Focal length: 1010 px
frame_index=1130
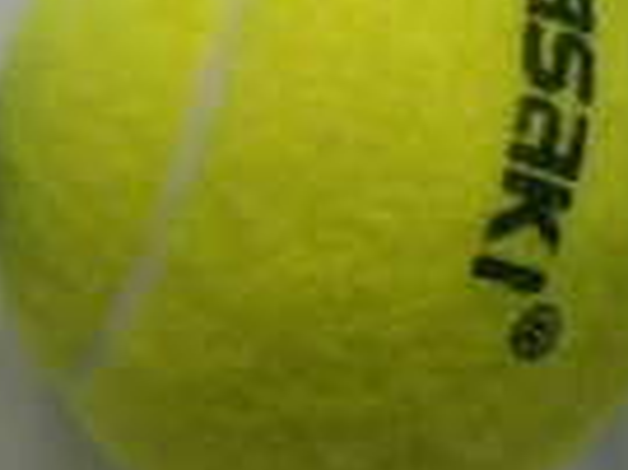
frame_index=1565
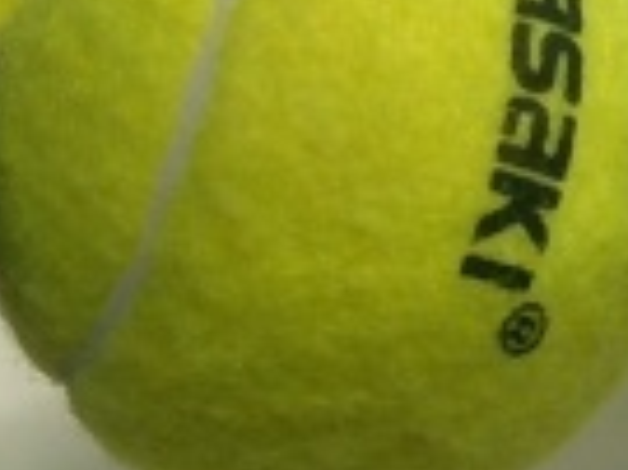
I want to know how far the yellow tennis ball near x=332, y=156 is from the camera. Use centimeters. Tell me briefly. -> 6.5 cm from the camera.
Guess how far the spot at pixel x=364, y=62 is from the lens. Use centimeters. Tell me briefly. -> About 6.4 cm from the camera.
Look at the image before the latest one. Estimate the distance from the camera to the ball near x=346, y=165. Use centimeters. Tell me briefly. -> Close to 6.7 cm.
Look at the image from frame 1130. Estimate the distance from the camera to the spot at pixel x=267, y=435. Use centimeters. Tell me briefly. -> About 7.4 cm.
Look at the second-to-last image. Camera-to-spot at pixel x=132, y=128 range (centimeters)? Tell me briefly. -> Roughly 7.0 cm.
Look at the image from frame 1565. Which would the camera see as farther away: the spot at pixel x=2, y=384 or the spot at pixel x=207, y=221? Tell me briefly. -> The spot at pixel x=2, y=384 is further.
